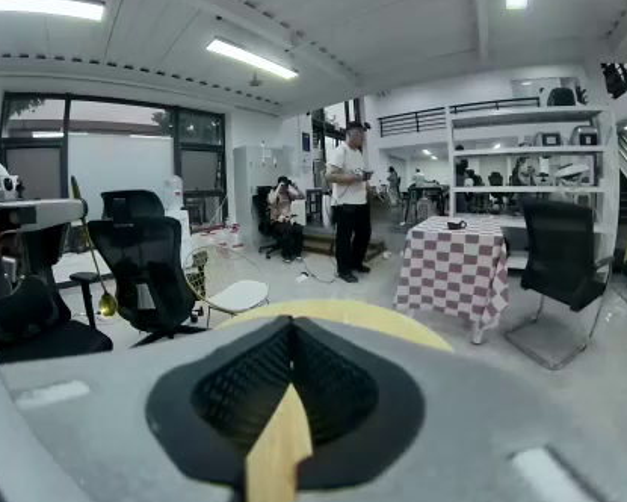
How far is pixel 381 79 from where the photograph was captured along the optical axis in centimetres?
303.4

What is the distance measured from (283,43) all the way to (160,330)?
294.0 cm

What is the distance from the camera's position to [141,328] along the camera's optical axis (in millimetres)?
1178

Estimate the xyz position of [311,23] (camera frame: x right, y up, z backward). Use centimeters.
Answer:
(5.6, 244.8, -174.8)

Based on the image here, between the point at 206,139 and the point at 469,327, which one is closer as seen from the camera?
the point at 469,327

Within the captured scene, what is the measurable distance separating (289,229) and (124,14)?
333.1 centimetres

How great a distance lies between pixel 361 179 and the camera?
7.700 feet

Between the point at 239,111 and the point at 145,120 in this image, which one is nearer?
the point at 145,120

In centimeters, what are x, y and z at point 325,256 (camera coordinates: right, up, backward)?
(19.3, -8.6, -366.9)

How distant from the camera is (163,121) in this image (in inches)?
117.02

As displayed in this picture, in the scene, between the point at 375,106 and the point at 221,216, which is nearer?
the point at 221,216

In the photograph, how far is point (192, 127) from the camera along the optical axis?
340.5cm

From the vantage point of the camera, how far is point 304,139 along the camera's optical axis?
5.09 meters

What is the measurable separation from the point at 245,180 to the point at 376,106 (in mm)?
6140

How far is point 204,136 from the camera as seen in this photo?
3.64 m

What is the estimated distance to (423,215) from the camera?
513.8 centimetres

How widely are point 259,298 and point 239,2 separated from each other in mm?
2613
